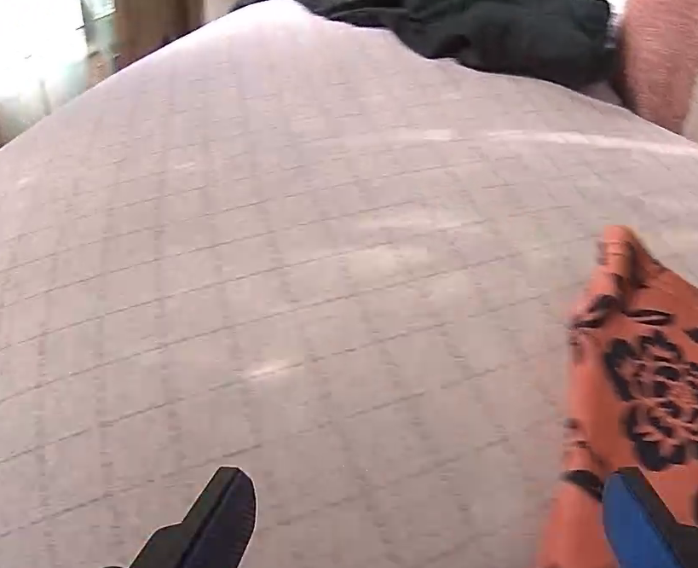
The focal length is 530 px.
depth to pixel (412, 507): 19.0 centimetres
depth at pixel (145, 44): 92.8 centimetres
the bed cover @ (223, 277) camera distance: 28.5 centimetres
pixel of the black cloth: (470, 13)
